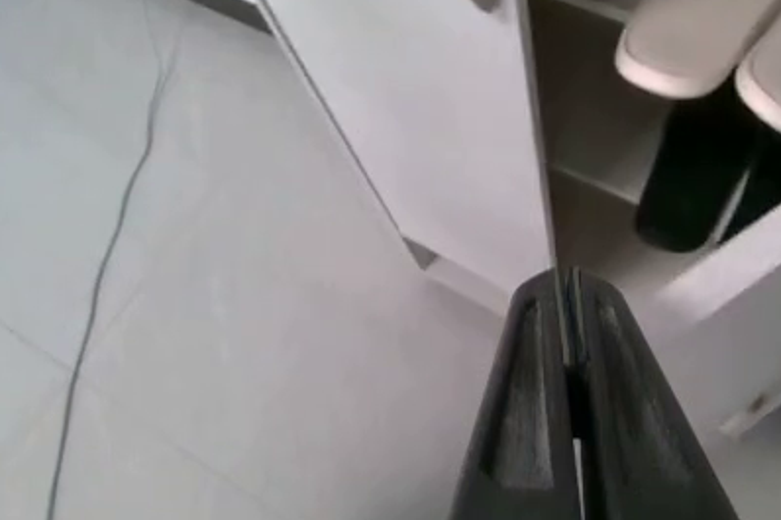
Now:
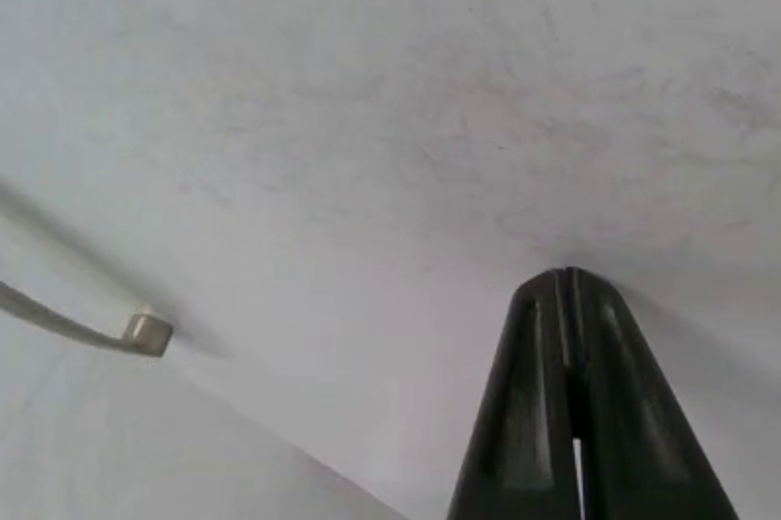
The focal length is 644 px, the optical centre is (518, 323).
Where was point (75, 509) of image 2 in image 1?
[239, 296]
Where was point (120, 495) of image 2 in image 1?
[276, 290]
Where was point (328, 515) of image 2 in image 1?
[445, 326]
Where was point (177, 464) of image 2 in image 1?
[323, 272]
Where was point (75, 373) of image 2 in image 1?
[240, 189]
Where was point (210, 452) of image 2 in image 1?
[351, 266]
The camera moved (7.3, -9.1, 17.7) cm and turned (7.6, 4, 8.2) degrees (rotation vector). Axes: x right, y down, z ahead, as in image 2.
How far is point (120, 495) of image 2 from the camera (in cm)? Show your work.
In image 1: (276, 290)
Lens distortion: small
Without the rotation = (276, 290) rotated by (-7.6, -4, -8.2) degrees = (226, 415)
Disparity in x = 226 − 120 = 106 px
Pixels from centre = 226 − 518 = -292 px
Depth = (focal length × move right − pixels from centre × move ahead) / disparity = (644 × 7.3 − (-292) × 17.7) / 106 = (4701.2 − (-5168.4)) / 106 = 9869.6 / 106 = 93.1 cm
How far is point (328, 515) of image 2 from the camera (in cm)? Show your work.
In image 1: (445, 326)
Lens distortion: small
Without the rotation = (445, 326) rotated by (-7.6, -4, -8.2) degrees = (405, 426)
Disparity in y = 426 − 515 = -89 px
Pixels from centre = 426 − 323 = 103 px
Depth = (focal length × move down − pixels from centre × move ahead) / disparity = (644 × (-9.1) − 103 × 17.7) / (-89) = (-5860.4 − 1823.1) / (-89) = -7683.5 / (-89) = 86.3 cm
